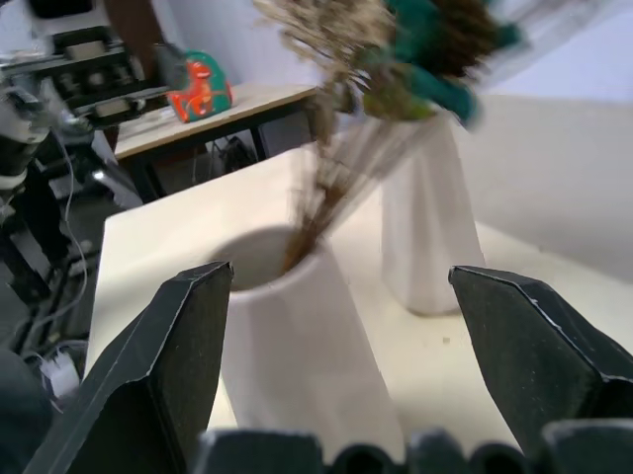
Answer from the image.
What's the z-distance of the surface at (327, 255) from the camera, in m? Digits only.

0.158

I need to know which of the surface at (545, 411) and the surface at (210, 187) is farther from the camera.

surface at (210, 187)

Is the surface at (495, 302) more remote from the camera than the surface at (40, 99)? True or false?

False

What's the 3D distance the surface at (210, 187) to the surface at (545, 411), in m? Digits only.

0.730

What distance separates the surface at (316, 277) from the surface at (327, 255), in m? Digits only.

0.012

Would you say the surface at (316, 277) lies more than 0.3 metres from where the camera is? True or false?

False

Estimate, in the real 3D scene, the distance from the surface at (495, 302) to the surface at (40, 99). (in m) Digits only.

0.282

Estimate the camera's range to the surface at (224, 256). (in m) Digits only.

0.177

